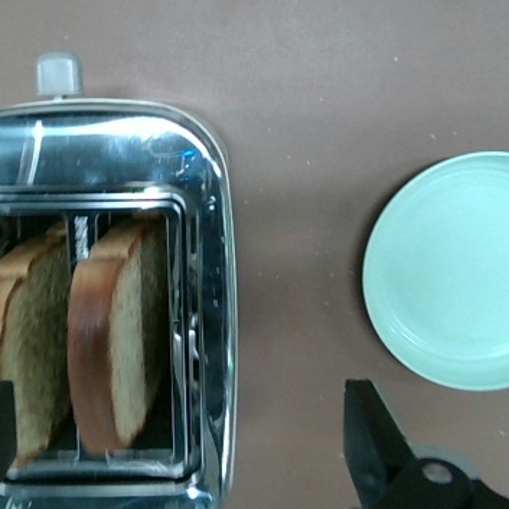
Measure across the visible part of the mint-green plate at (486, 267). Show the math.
Actual size ≈ 20.0 cm
Edge pixels: (486, 153), (486, 390)
Size in pixels = 390 − 153 = 237 px
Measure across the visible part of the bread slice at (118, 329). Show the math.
Actual size ≈ 11.0 cm
Edge pixels: (118, 225), (118, 449)
Size in pixels = 449 − 225 = 224 px
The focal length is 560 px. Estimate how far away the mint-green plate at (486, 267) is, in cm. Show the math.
Distance = focal length × actual size ÷ size in pixels = 560 × 20.0 ÷ 237 = 47.3 cm
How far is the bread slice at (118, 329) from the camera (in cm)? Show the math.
Distance = focal length × actual size ÷ size in pixels = 560 × 11.0 ÷ 224 = 27.5 cm
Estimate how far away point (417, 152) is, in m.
0.466
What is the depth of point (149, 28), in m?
0.455
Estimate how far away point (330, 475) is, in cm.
49.9
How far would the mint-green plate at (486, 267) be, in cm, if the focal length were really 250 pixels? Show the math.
Distance = focal length × actual size ÷ size in pixels = 250 × 20.0 ÷ 237 = 21.1 cm
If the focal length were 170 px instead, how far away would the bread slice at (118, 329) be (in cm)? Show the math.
Distance = focal length × actual size ÷ size in pixels = 170 × 11.0 ÷ 224 = 8.3 cm
